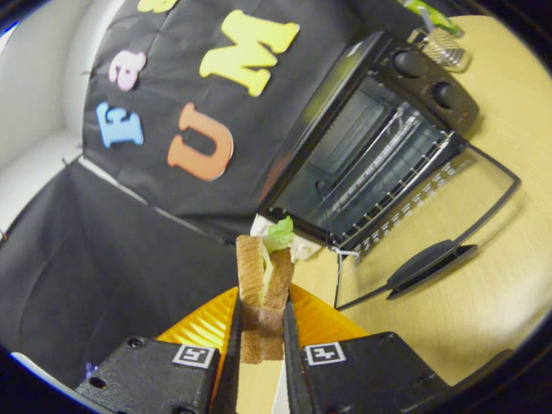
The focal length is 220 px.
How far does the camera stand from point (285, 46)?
1.495 ft

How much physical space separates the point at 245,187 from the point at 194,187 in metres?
0.22

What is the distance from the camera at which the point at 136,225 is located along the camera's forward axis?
894 mm

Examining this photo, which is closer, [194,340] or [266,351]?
[194,340]

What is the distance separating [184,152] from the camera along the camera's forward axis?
739mm

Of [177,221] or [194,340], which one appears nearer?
[194,340]

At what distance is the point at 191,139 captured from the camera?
70.2 cm

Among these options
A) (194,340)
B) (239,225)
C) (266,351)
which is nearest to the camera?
(194,340)

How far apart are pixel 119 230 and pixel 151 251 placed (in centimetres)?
20.0

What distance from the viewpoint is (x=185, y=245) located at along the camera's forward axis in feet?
3.07

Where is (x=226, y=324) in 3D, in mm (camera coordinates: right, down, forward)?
(-22, 64, 91)

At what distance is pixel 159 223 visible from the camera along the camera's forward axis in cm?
94.3

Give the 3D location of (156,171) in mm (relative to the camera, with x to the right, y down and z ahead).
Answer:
(-495, -167, 824)

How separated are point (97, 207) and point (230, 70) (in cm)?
94.4

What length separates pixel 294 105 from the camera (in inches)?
21.99

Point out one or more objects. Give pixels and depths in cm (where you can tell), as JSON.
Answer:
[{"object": "small wire basket", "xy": [445, 48]}, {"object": "wooden table", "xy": [509, 223]}, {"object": "green packet", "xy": [424, 11]}, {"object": "wire rack", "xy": [393, 161]}, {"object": "pale scrap", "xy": [301, 246]}, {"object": "orange ridged plate", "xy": [322, 322], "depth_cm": 9.3}]

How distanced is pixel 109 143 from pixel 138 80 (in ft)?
1.30

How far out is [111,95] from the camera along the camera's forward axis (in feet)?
2.14
